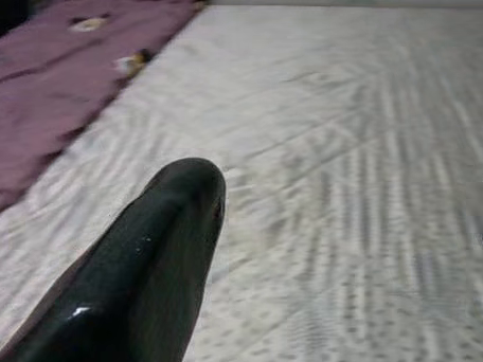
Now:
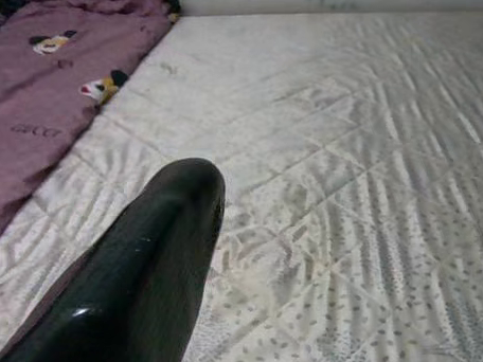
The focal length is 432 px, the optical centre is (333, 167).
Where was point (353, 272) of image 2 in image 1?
[335, 227]
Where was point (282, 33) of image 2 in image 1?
[299, 23]
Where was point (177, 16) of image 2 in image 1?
[203, 4]
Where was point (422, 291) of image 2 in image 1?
[393, 246]
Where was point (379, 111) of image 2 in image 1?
[380, 96]
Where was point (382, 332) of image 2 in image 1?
[353, 276]
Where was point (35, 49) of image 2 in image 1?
[74, 28]
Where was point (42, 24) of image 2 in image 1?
[81, 7]
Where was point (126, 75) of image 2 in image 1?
[152, 54]
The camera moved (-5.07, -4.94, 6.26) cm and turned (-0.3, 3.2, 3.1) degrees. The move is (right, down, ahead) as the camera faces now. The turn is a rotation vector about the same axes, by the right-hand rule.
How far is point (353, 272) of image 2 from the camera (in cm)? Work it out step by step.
Same point in image 1: (335, 227)
Lens distortion: small
Corrected for the turn = (335, 227) rotated by (0.3, -3.2, -3.1) degrees = (314, 225)
Disparity in y = 225 - 272 = -47 px
Pixels from centre = 225 - 167 = 58 px
Depth = (focal length × move down - pixels from centre × move ahead) / disparity = (432 × (-4.94) - 58 × 6.26) / (-47) = (-2134.08 - 363.08) / (-47) = -2497.16 / (-47) = 53.1 cm
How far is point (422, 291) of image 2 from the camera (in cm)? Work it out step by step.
Same point in image 1: (393, 246)
Lens distortion: small
Corrected for the turn = (393, 246) rotated by (0.3, -3.2, -3.1) degrees = (373, 240)
Disparity in y = 240 - 291 = -51 px
Pixels from centre = 240 - 167 = 73 px
Depth = (focal length × move down - pixels from centre × move ahead) / disparity = (432 × (-4.94) - 73 × 6.26) / (-51) = (-2134.08 - 456.98) / (-51) = -2591.06 / (-51) = 50.8 cm
